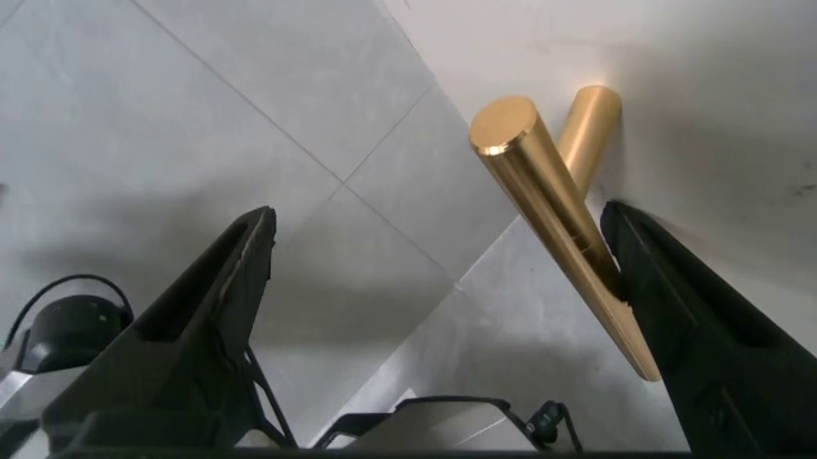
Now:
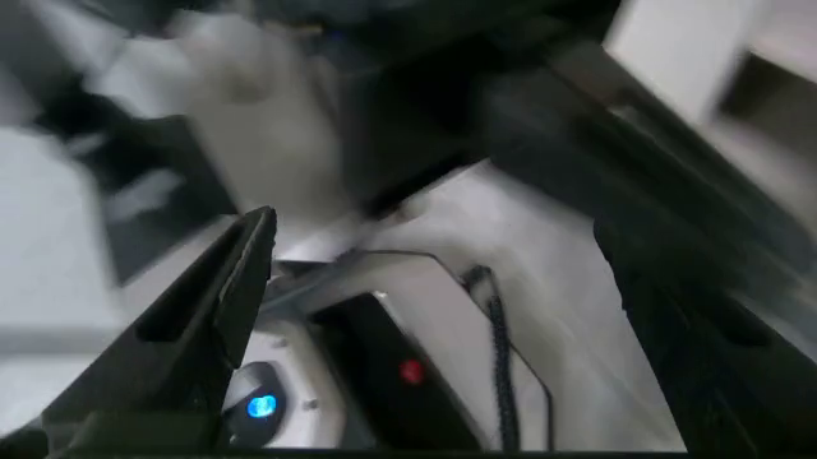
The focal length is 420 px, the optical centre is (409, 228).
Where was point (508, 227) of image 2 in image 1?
[589, 344]
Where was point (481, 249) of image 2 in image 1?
[561, 373]
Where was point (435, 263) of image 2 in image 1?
[497, 409]
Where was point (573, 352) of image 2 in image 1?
out of view
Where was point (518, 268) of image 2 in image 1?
[608, 399]
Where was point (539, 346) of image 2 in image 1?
out of view
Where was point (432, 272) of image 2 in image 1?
[495, 420]
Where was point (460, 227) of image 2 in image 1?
[533, 345]
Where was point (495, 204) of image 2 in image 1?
[571, 314]
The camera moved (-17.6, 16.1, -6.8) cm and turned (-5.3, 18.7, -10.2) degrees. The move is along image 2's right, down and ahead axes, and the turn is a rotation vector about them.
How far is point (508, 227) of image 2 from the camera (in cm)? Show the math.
In image 1: (589, 344)
Lens distortion: small
With the camera's turn undone = (589, 344) rotated by (5.3, -18.7, 10.2) degrees = (423, 312)
Parallax in x = 423 - 508 = -85 px
Pixels from centre = 423 - 409 = 14 px
Depth = (focal length · move right - pixels from centre · move ahead) / parallax = (420 · (-17.6) - 14 · (-6.8)) / (-85) = (-7392 - (-95.2)) / (-85) = -7296.8 / (-85) = 85.8 cm
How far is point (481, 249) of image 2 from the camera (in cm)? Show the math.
In image 1: (561, 373)
Lens distortion: small
With the camera's turn undone = (561, 373) rotated by (5.3, -18.7, 10.2) degrees = (394, 335)
Parallax in x = 394 - 481 = -87 px
Pixels from centre = 394 - 409 = -15 px
Depth = (focal length · move right - pixels from centre · move ahead) / parallax = (420 · (-17.6) - (-15) · (-6.8)) / (-87) = (-7392 - 102) / (-87) = -7494 / (-87) = 86.1 cm
